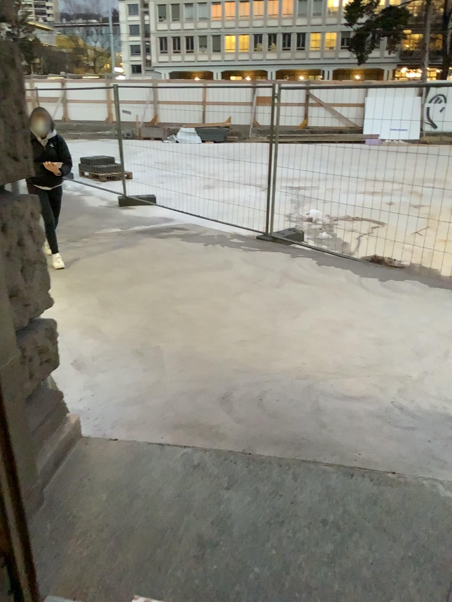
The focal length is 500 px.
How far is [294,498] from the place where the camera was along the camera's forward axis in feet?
6.25

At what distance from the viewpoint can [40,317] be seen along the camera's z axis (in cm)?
201

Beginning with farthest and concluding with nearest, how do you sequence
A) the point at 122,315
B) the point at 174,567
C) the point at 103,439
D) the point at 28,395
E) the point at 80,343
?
1. the point at 122,315
2. the point at 80,343
3. the point at 103,439
4. the point at 28,395
5. the point at 174,567

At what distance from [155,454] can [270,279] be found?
2.80 m

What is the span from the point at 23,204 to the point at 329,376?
6.27 ft

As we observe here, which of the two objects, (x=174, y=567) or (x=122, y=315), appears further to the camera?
(x=122, y=315)

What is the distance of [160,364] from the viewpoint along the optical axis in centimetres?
305

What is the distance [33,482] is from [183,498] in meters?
0.60

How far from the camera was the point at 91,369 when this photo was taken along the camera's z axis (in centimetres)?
298

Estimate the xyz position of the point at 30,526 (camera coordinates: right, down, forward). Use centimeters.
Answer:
(-65, 78, 168)

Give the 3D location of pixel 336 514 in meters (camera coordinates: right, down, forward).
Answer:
(0.41, 0.81, 1.83)

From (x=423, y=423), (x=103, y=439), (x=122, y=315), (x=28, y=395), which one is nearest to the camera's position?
(x=28, y=395)

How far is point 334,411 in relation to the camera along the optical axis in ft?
8.26

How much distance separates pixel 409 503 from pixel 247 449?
687mm

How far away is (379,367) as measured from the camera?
9.84ft

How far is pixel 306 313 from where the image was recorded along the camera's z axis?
12.7 ft

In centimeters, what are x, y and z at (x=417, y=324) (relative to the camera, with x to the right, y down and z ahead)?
(140, 22, 365)

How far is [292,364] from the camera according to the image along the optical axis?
3.04m

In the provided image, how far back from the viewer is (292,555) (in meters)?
1.66

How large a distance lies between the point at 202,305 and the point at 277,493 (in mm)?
2284

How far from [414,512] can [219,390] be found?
3.89 ft

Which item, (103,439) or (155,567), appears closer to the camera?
(155,567)
